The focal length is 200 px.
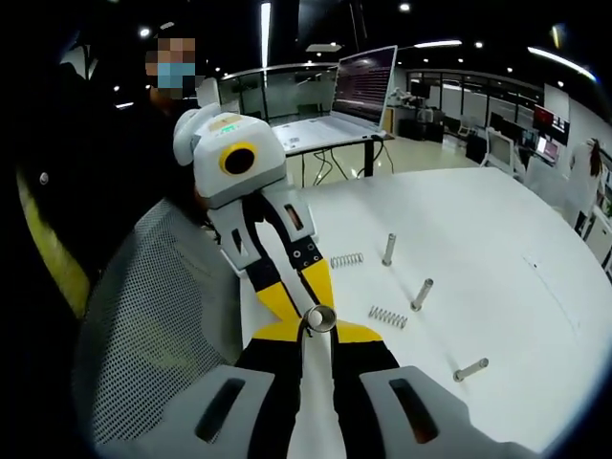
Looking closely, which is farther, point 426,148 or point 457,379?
point 426,148

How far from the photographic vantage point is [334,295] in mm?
280

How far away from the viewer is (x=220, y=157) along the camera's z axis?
0.395ft

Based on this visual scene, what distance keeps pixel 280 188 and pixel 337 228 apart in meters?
0.240

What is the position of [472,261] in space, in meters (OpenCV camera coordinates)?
(0.297, 0.052, 0.291)

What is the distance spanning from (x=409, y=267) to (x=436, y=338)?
0.428 ft

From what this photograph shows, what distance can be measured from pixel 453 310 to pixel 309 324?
0.793 ft

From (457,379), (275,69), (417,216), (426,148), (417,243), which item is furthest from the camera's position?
(275,69)

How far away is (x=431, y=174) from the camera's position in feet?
1.955

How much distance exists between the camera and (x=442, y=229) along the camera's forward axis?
1.216 ft

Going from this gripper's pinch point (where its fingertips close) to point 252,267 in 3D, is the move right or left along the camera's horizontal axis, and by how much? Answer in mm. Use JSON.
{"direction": "left", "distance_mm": 50}

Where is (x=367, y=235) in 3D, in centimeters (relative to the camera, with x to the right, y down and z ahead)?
(10.2, 0.3, 37.5)

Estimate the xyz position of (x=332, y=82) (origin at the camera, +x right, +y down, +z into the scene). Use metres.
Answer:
(0.541, -4.419, 4.713)

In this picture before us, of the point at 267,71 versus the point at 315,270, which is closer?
the point at 315,270

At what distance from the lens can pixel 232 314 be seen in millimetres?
275

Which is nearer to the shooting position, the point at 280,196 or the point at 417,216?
the point at 280,196

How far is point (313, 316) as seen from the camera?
12.0 cm

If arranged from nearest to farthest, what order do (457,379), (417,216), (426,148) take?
(457,379) < (417,216) < (426,148)

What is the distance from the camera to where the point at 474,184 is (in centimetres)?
53.9

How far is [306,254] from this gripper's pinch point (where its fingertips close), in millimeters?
54

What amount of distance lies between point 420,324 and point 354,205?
31.0 cm

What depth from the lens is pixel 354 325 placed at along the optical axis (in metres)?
0.101

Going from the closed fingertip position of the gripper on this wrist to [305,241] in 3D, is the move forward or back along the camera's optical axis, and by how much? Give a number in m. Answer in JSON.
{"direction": "forward", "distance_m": 0.032}

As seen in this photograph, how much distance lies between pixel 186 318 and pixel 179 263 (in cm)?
7.4

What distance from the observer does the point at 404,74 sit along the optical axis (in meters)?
4.089

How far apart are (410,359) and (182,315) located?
0.277m

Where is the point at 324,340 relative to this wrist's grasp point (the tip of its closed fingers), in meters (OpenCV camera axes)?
(0.009, 0.071, 0.101)
